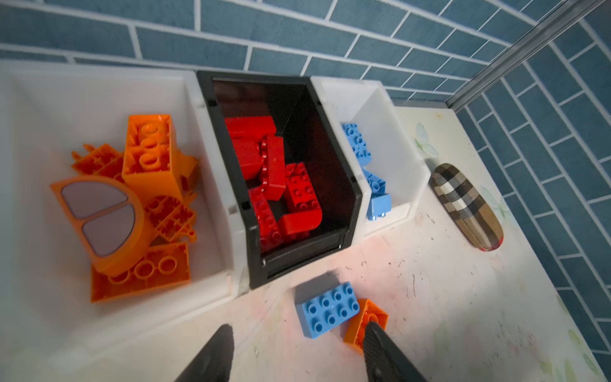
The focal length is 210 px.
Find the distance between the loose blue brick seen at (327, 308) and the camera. approximately 8.6in
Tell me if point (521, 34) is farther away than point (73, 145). yes
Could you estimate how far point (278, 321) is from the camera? approximately 8.5in
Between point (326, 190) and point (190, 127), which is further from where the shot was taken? point (326, 190)
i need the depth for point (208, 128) approximately 6.8in
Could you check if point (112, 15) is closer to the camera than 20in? yes
